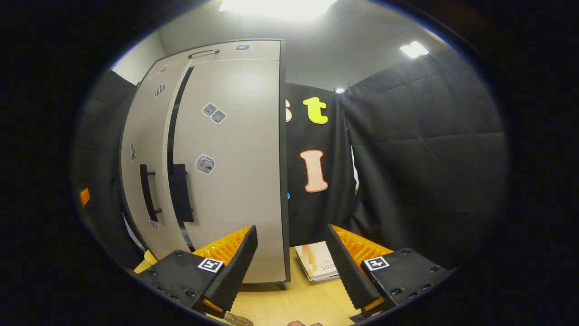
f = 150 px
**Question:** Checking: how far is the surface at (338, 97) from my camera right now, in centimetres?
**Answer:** 116.5 centimetres from the camera.

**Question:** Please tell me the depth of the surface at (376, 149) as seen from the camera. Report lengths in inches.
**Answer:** Estimated at 32.4 inches.

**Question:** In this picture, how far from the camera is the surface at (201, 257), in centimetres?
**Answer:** Depth: 6.4 centimetres.

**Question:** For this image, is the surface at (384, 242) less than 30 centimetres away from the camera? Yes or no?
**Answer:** no

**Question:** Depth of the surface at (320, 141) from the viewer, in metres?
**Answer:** 1.055 metres.

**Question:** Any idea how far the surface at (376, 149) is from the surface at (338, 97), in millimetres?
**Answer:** I'd say 714 millimetres.

